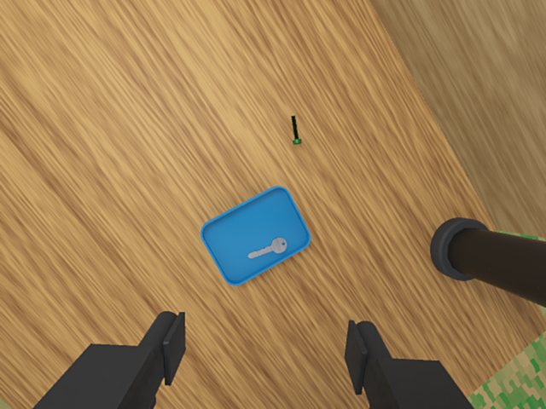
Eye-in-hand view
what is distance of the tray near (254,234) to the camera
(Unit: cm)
Approx. 37.7 centimeters.

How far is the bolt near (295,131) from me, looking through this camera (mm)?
Approx. 372 millimeters.

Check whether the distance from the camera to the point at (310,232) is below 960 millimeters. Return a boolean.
True

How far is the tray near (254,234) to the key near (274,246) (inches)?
Approx. 1.2 inches.

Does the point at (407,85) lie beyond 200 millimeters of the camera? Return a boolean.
True

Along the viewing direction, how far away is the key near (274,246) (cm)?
Approx. 37.9 centimeters.

